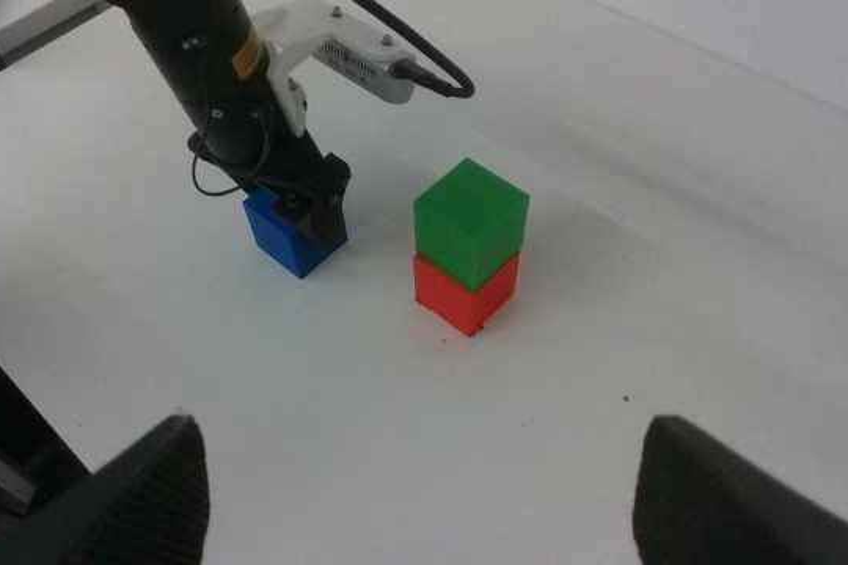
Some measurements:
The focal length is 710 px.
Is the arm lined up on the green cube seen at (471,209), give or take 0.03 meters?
No.
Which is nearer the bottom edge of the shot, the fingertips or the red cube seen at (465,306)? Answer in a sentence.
The fingertips are nearer the bottom of the shot than the red cube seen at (465,306).
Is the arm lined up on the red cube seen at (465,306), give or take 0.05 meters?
No.
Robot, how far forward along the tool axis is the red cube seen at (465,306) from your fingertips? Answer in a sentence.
In the pointing direction, the distance still to close between the jaws and the red cube seen at (465,306) is 0.32 meters.
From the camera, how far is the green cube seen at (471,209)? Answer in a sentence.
In camera coordinates, the green cube seen at (471,209) has a depth of 0.41 meters.
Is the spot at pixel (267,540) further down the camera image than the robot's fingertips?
Yes.
